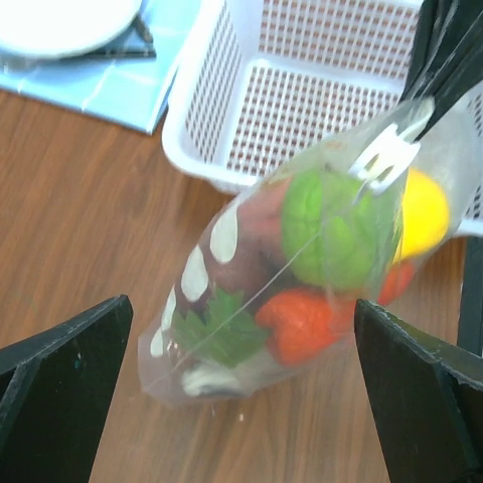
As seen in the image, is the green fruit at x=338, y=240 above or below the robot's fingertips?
The green fruit at x=338, y=240 appears above the robot's fingertips in the image.
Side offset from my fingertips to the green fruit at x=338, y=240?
Maybe 4.2 centimetres to the right.
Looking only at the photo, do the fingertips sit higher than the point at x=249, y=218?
No.
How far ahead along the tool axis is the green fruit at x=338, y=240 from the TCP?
3.7 centimetres ahead.
